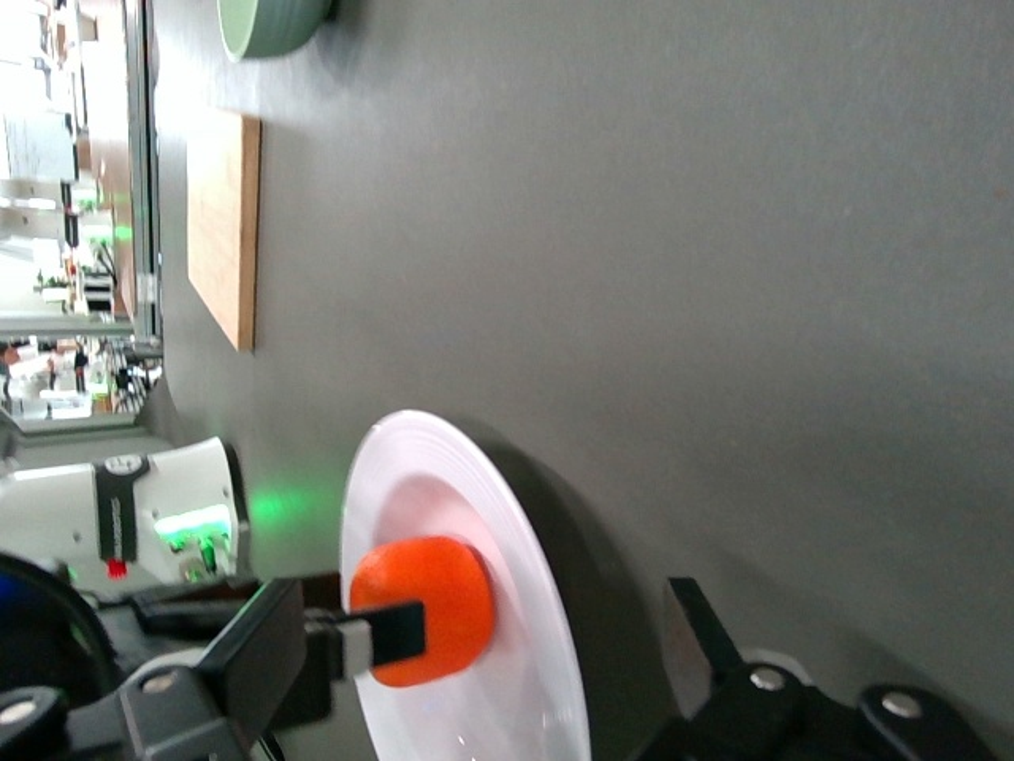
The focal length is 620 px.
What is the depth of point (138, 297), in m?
1.713
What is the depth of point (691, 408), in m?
0.202
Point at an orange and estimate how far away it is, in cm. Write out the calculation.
Pixel: (438, 571)
Edge pixels: (402, 541), (446, 674)
Span in the image = √((446 - 402)² + (674 - 541)²) = 140 px
Physical span ≈ 6.3 cm
Depth = focal length · physical span / span in the image = 620 · 6.3 / 140 = 27.9 cm
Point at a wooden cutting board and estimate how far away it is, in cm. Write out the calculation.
Pixel: (224, 143)
Edge pixels: (218, 323), (225, 111)
Span in the image = √((225 - 218)² + (323 - 111)²) = 212 px
Physical span ≈ 23.4 cm
Depth = focal length · physical span / span in the image = 620 · 23.4 / 212 = 68.4 cm
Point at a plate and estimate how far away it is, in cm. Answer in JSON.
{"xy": [420, 479], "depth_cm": 29.6}
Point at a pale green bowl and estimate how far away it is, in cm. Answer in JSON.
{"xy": [259, 27], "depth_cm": 39.1}
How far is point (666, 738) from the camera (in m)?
0.083
